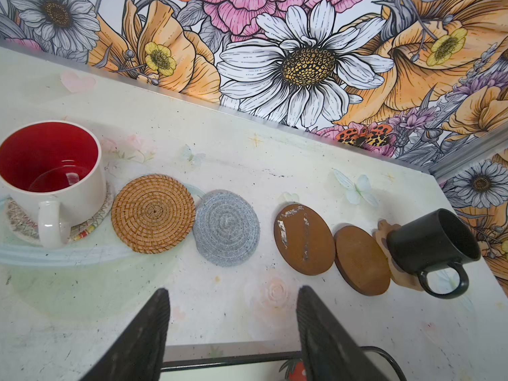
[request] Check the distance from my fingertips to the white cup at (x=49, y=170). Use metres.
[reply] 0.294
[request] How far do the arm's fingertips sit from the black cup at (x=434, y=243) in metres?
[reply] 0.423
[request] How far laterally do the gripper fingers have to travel to be aligned with the tan woven in metres? Count right as positive.
[reply] -0.107
[request] Find the distance between the tan woven and the camera. Use metres.
[reply] 0.311
